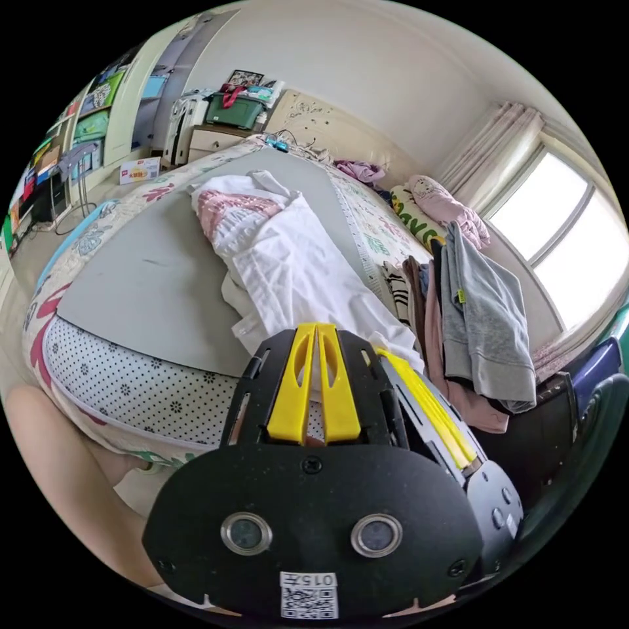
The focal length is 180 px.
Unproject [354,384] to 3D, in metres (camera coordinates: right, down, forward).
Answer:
(0.017, 0.029, 0.079)

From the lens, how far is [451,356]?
273 mm

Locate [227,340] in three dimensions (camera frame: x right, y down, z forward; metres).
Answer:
(-0.096, 0.021, 0.183)

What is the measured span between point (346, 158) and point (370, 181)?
1.287 ft

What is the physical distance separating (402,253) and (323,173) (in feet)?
2.600

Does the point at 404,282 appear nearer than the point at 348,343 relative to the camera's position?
No

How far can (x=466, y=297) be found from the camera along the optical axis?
0.941 ft

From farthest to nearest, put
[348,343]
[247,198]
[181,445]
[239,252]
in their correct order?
[247,198] → [239,252] → [181,445] → [348,343]

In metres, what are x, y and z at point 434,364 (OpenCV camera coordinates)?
(0.224, 0.084, 0.304)

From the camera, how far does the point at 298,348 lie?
10.1 centimetres

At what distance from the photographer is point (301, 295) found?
212 millimetres

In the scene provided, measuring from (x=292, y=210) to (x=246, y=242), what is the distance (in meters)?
0.130

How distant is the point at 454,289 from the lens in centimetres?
31.5

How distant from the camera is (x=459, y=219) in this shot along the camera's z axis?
0.868 metres

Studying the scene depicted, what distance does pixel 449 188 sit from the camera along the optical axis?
136.1 centimetres

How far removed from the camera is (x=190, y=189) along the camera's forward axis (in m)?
0.279

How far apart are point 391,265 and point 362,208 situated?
1.619 feet

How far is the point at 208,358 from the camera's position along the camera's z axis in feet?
0.537

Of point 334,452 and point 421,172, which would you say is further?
point 421,172

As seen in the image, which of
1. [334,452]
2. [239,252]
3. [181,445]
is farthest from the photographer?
[239,252]

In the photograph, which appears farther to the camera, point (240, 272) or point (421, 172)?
point (421, 172)

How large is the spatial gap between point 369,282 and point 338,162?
185.3 cm

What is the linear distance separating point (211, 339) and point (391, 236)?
2.629ft
